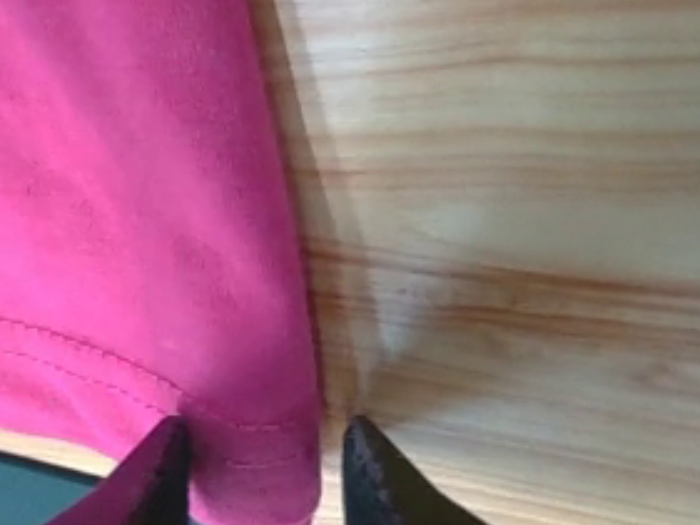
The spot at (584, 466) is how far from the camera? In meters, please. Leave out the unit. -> 0.136
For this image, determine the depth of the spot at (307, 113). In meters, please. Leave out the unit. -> 0.117
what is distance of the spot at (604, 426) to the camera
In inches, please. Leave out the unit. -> 5.1
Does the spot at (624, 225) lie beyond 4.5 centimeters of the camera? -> yes
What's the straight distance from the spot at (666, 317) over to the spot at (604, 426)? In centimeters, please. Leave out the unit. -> 2.2
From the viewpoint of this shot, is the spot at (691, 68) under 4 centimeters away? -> no
